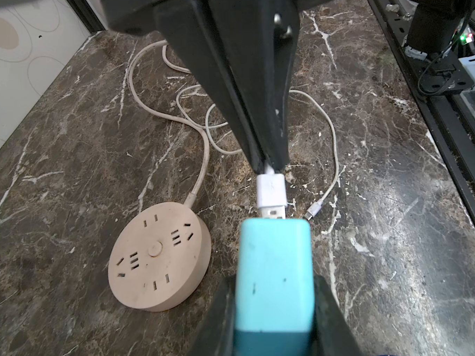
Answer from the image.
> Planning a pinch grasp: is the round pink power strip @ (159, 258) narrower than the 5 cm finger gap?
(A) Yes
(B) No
B
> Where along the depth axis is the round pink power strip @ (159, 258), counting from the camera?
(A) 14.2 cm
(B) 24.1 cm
B
